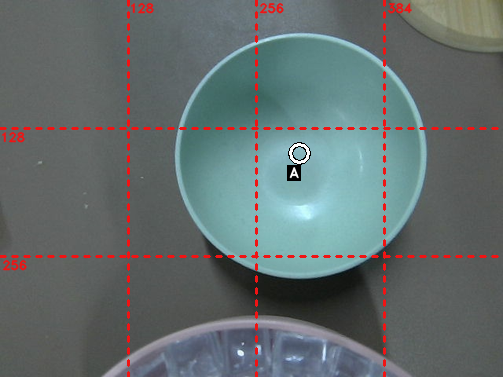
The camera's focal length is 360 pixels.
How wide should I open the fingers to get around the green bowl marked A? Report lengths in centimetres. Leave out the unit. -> 13.5
